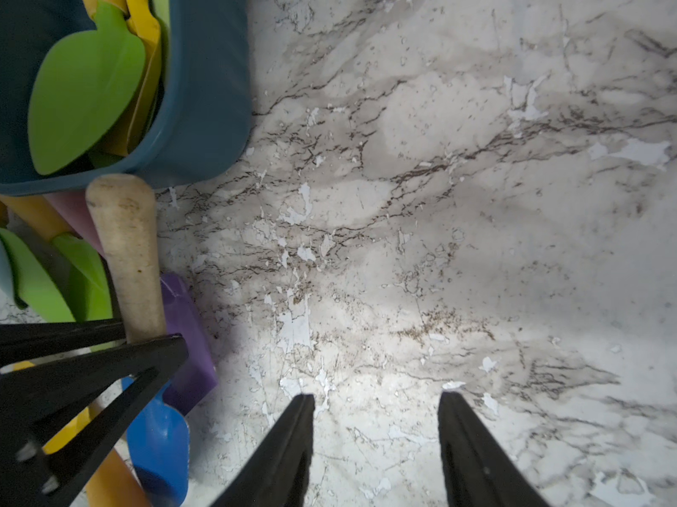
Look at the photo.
Give the distance from the end effector fingertips to the yellow handle located at (33,208). [centimetres] Roughly is fine. Tell me briefly.
The gap is 28 cm.
Tell me the along-axis distance from the gripper's tips to the shovel located at (120,197). [centimetres] Roughly is fine. Tell me briefly.
4 cm in the pointing direction.
Q: lateral offset of the shovel located at (120,197) from the end effector's fingertips. [centimetres] Roughly is fine. Tell me briefly.
It's 9 cm to the left.
How big a vertical shift, in the end effector's frame, aims the gripper at the shovel located at (120,197) (centimetres)? Roughly is fine. Tell me briefly.
Roughly 6 cm up.
